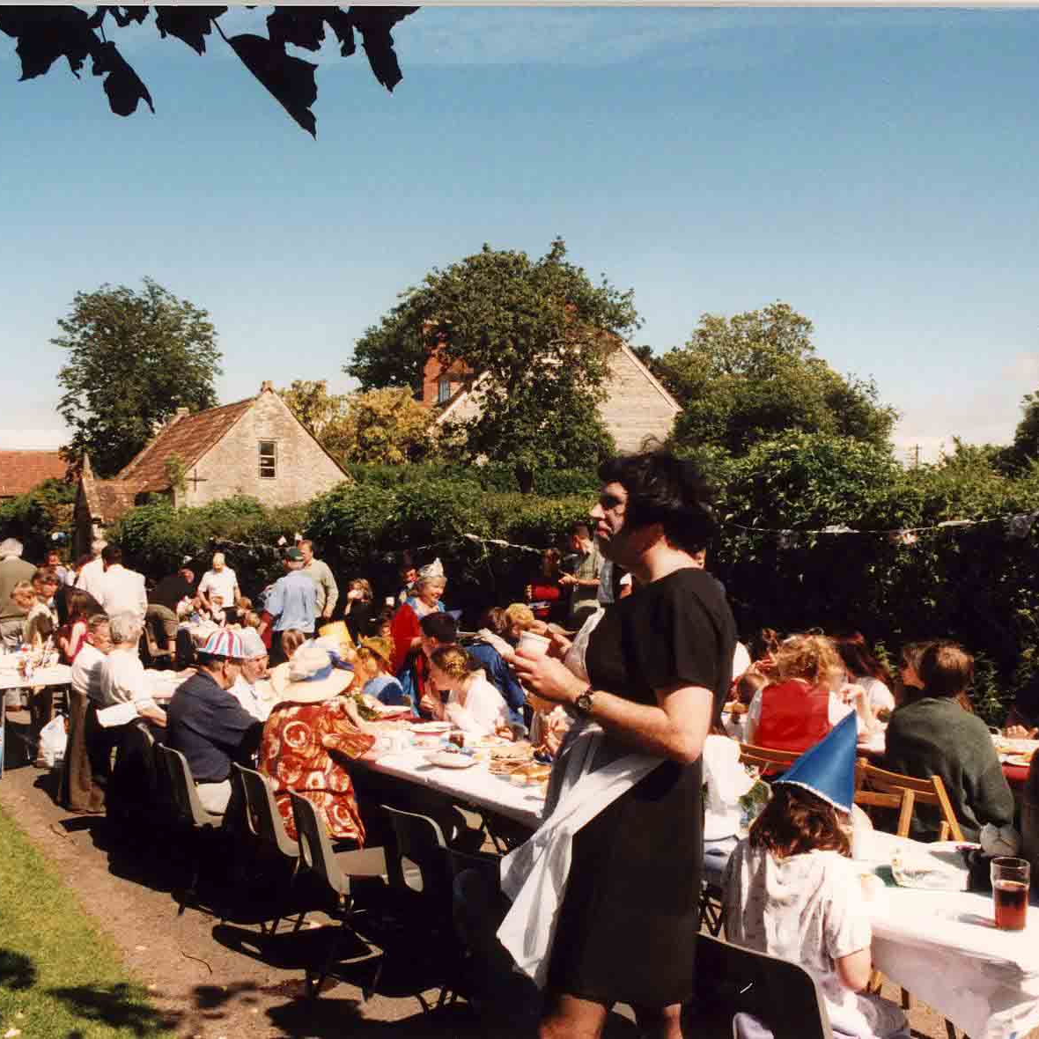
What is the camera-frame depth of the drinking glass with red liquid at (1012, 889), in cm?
331.2
